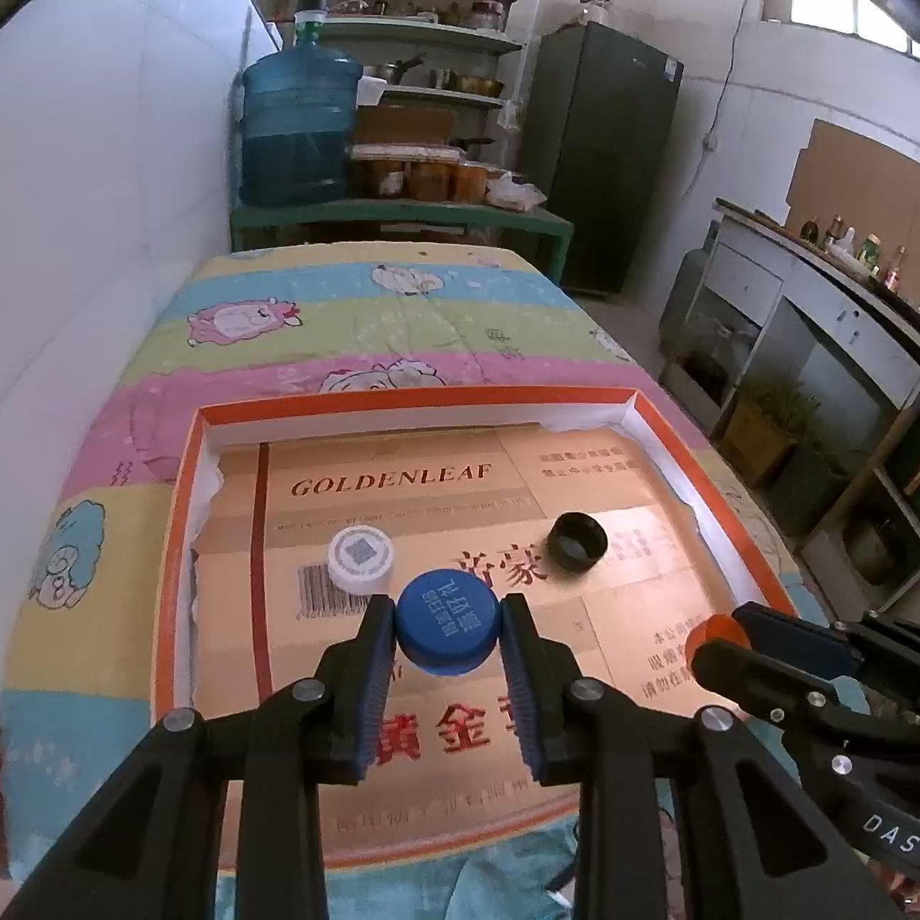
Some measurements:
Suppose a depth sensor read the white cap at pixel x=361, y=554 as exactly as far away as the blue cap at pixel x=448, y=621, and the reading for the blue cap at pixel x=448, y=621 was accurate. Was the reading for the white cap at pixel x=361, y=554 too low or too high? too low
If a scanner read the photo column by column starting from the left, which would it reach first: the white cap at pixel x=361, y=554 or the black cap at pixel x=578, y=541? the white cap
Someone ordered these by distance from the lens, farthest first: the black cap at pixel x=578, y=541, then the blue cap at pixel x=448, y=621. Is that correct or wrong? correct
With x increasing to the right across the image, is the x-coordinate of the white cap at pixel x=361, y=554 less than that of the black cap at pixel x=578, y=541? yes
